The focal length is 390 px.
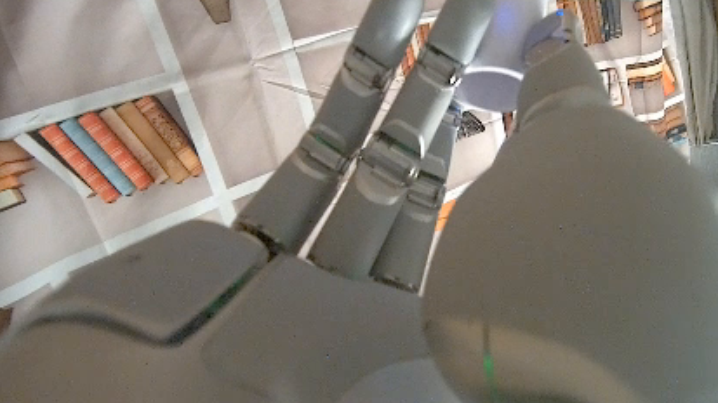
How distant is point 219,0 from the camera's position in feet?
1.79

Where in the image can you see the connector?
(499, 23)

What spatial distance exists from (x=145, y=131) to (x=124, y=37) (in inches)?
4.14

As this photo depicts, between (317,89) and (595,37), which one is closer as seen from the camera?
(317,89)

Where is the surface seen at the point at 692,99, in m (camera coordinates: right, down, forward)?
(1.377, -0.388, 1.382)

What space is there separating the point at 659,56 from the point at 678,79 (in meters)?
0.11

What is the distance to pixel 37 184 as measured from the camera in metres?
0.51

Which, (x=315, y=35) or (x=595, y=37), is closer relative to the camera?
(x=315, y=35)

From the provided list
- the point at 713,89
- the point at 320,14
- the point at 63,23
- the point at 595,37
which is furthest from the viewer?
the point at 713,89

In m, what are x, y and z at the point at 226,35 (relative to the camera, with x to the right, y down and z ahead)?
(-0.173, -0.209, 0.553)

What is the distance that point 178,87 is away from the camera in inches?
21.32

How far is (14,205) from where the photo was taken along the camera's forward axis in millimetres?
502

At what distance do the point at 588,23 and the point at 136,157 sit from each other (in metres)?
0.90

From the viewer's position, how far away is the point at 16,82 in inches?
19.20

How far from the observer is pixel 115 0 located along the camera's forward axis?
508 mm

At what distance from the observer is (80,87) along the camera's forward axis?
508mm

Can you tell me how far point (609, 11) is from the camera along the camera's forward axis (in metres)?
0.82

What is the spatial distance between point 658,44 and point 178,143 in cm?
105.3
